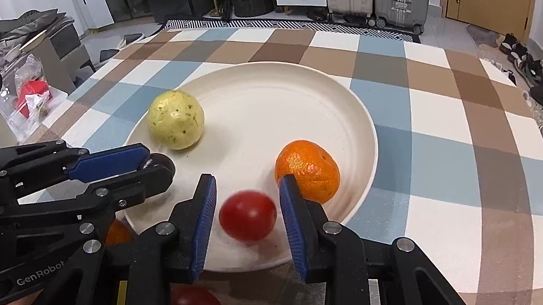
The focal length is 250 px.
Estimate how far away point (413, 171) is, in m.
0.17
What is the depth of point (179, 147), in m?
0.22
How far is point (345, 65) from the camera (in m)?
0.30
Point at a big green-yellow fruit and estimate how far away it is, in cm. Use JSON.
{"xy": [175, 116], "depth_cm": 20.4}
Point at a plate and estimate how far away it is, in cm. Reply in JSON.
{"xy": [259, 107], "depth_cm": 25.7}
